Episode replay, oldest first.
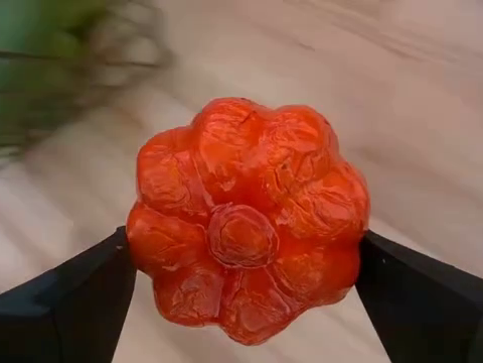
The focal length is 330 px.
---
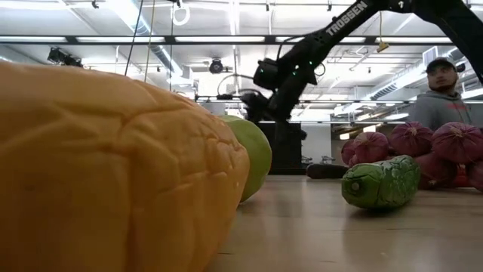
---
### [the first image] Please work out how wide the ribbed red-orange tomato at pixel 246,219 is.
~2.6 in

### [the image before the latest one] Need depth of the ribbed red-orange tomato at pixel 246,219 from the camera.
~3.4 in

